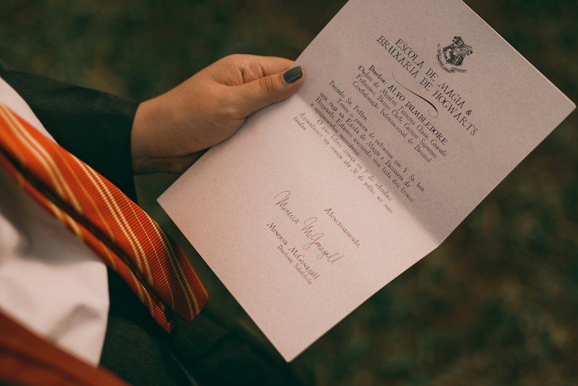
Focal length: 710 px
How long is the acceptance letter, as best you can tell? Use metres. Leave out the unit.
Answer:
0.267
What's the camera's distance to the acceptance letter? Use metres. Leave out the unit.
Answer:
0.524
